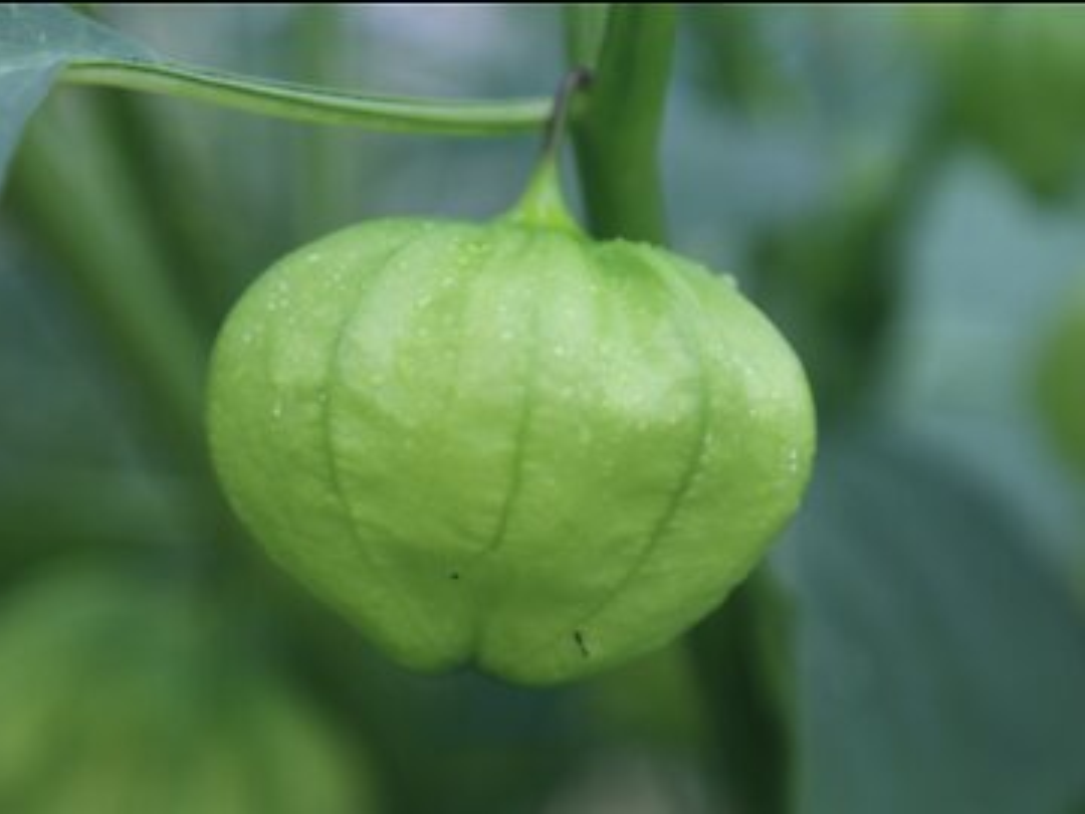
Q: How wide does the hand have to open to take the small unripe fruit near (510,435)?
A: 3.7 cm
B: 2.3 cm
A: A
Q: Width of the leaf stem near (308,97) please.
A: 0.2 cm
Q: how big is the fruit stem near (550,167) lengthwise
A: 1.0 cm
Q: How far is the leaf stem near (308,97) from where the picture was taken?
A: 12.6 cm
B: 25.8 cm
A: B
